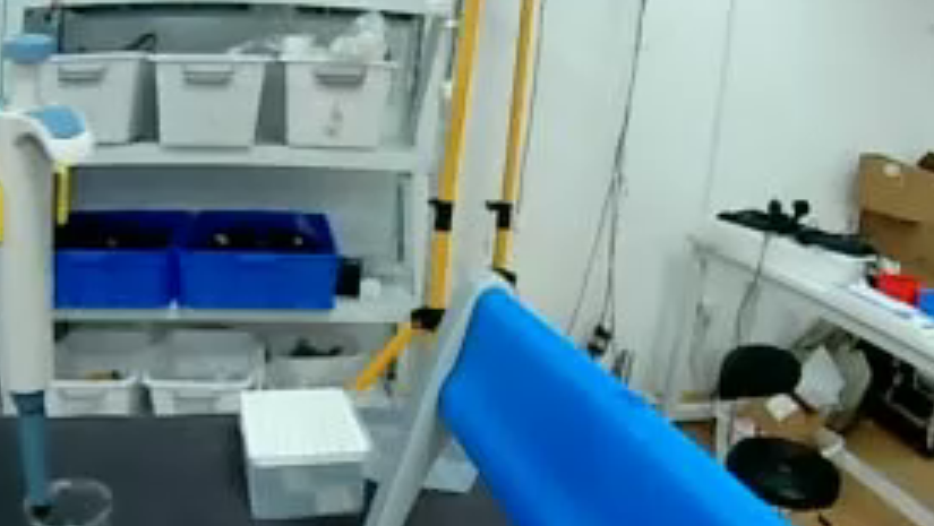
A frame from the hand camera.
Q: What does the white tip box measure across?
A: roughly 10.9 cm
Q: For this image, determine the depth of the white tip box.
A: roughly 60.1 cm
